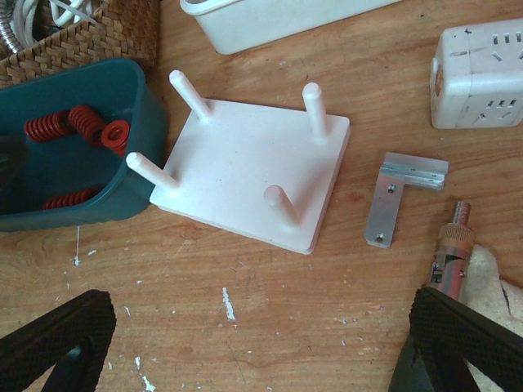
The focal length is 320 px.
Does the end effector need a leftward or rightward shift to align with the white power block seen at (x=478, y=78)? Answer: Right
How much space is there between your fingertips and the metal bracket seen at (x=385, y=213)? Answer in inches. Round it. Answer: 7 inches
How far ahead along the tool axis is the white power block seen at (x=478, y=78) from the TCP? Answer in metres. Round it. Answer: 0.15 metres
